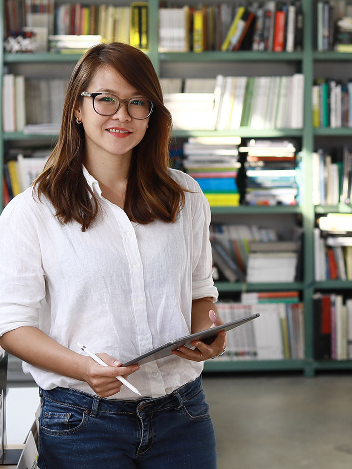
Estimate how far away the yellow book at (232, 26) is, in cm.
424.6
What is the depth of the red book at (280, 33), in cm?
428.1
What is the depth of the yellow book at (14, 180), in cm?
425.8
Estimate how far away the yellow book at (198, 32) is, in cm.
424.2
